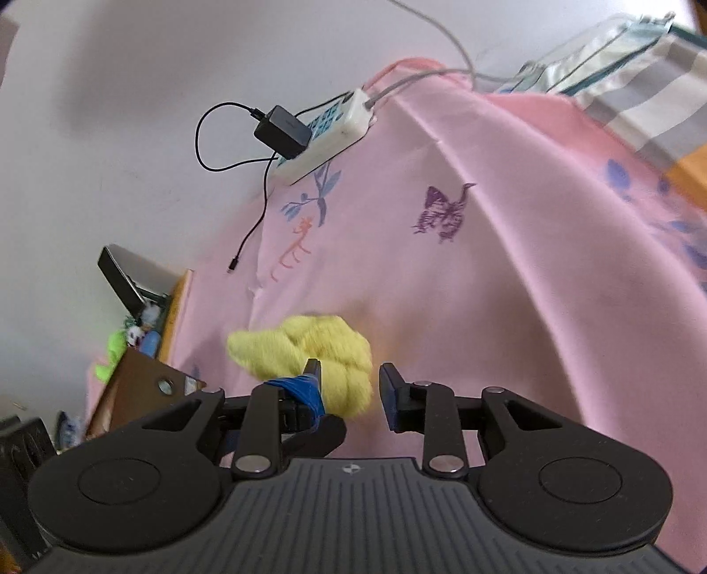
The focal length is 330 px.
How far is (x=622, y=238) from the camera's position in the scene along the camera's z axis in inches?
4.88

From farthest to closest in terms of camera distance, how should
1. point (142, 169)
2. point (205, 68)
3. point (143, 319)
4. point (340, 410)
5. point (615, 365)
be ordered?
1. point (143, 319)
2. point (142, 169)
3. point (205, 68)
4. point (340, 410)
5. point (615, 365)

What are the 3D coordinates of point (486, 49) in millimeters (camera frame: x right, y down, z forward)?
(228, -406, 422)

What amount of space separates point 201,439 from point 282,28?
1.734 ft

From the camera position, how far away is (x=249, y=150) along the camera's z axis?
0.509m

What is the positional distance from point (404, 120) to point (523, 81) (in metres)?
0.277

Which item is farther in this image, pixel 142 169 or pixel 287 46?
pixel 142 169

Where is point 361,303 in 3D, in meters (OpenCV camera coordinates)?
(0.006, 0.012, 0.240)

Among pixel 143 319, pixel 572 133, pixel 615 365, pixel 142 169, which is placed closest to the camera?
pixel 615 365

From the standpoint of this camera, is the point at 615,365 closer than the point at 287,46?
Yes

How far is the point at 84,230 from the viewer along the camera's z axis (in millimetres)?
525

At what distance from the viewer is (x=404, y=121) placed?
32.6cm

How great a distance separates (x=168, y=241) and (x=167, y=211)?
7.2cm

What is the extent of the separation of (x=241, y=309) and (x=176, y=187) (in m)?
0.316

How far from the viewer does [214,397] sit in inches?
3.25

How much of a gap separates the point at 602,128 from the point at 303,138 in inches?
14.38

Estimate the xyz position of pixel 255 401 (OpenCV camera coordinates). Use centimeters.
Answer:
(-2.6, 3.0, 8.1)

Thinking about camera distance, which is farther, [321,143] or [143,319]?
[143,319]

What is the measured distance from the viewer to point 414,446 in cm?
15.4

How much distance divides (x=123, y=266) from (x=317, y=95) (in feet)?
1.806

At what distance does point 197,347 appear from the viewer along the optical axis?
43.2 centimetres

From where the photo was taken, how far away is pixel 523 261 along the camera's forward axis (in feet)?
0.521

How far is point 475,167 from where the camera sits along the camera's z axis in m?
0.218
